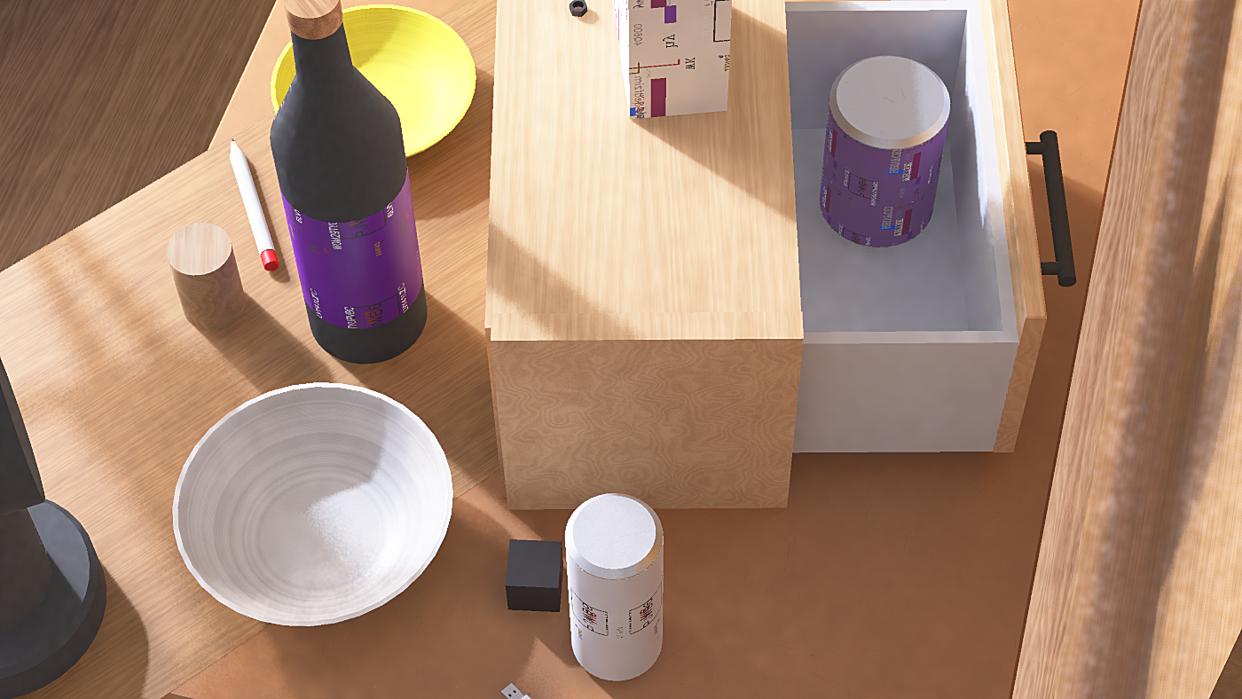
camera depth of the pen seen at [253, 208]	1.53 m
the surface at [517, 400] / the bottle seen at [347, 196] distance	0.15 m
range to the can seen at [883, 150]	1.41 m
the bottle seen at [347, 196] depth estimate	1.33 m
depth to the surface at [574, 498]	1.40 m
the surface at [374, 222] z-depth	1.36 m
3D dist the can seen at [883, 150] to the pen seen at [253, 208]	0.42 m
